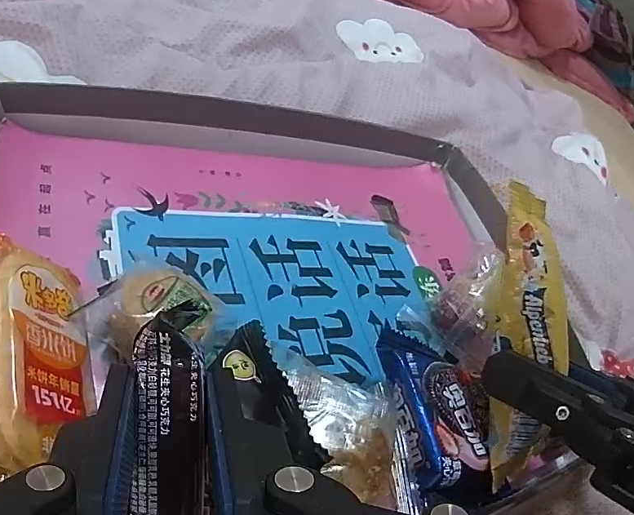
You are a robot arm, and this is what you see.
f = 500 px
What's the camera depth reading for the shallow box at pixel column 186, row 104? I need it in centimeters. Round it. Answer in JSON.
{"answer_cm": 25}
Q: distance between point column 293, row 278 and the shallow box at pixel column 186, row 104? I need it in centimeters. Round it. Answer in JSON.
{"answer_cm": 11}
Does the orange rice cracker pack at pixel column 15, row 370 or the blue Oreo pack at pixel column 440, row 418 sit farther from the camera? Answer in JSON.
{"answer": "blue Oreo pack"}
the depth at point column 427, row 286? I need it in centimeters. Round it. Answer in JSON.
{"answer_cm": 28}
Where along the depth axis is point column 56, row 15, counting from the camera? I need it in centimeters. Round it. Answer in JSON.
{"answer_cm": 28}
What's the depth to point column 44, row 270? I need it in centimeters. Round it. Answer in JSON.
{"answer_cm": 15}
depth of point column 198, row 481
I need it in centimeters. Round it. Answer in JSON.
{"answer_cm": 11}
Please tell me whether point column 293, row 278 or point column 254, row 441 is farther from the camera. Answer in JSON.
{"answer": "point column 293, row 278"}
